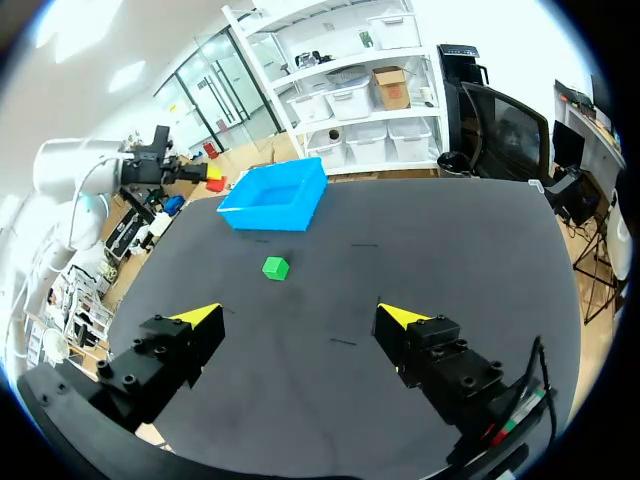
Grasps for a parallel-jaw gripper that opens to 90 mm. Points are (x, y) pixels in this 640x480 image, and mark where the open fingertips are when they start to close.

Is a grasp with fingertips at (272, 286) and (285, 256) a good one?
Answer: Yes

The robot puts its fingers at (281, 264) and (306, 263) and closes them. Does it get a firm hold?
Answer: No

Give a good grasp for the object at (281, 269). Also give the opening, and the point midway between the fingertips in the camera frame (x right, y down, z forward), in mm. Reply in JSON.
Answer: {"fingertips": [[263, 281], [293, 259]], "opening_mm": 65, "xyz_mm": [-54, 64, 365]}

